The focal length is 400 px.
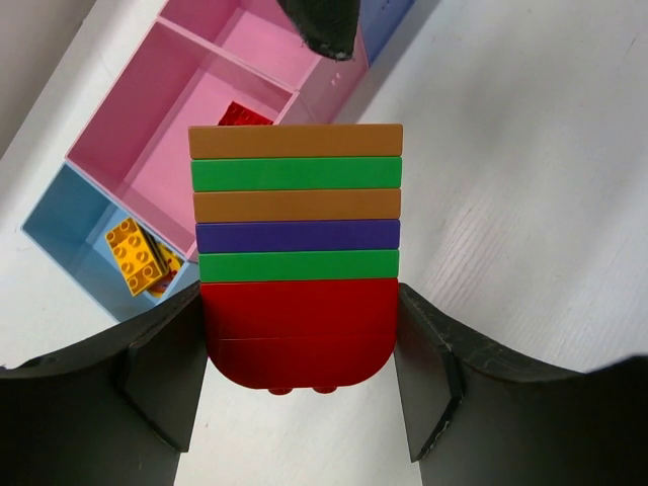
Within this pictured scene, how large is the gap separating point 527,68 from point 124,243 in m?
0.366

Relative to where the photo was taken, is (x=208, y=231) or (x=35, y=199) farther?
(x=35, y=199)

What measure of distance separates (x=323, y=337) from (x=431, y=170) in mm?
241

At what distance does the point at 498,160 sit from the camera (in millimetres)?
317

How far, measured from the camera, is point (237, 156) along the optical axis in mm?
117

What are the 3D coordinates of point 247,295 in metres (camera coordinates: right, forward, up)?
(-0.022, 0.125, -0.015)

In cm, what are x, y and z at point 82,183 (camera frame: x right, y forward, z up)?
(-22.0, 37.1, 5.9)

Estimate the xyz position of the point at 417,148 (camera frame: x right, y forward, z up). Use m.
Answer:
(0.086, 0.338, 0.084)

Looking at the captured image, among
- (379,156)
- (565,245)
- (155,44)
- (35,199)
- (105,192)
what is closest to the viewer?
(379,156)

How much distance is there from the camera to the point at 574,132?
30.5 centimetres

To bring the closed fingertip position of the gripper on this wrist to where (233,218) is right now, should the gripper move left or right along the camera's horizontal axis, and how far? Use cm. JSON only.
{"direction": "left", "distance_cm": 2.0}

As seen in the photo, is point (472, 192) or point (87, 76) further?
point (87, 76)

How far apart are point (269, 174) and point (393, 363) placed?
238mm

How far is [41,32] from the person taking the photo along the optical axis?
46.2 centimetres

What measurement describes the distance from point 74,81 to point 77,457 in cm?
52.2

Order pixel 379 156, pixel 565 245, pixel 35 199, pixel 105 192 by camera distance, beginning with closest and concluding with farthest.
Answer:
pixel 379 156
pixel 565 245
pixel 105 192
pixel 35 199

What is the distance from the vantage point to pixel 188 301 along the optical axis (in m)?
0.121

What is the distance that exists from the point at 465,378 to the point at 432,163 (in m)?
0.284

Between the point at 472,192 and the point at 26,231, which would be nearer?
the point at 472,192

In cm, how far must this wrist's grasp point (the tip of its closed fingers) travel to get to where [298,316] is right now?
2.3

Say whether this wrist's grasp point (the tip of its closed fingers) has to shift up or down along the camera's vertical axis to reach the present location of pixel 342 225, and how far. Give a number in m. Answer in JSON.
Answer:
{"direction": "up", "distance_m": 0.023}

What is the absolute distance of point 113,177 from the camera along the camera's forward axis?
0.395 m

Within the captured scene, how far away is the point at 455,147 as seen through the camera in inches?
12.95

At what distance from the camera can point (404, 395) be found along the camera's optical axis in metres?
0.123

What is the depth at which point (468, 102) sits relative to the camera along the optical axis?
1.090 ft

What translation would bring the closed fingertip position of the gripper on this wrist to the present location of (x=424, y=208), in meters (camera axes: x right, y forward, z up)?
(0.094, 0.178, 0.049)

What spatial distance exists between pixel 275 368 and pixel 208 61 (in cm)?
32.6
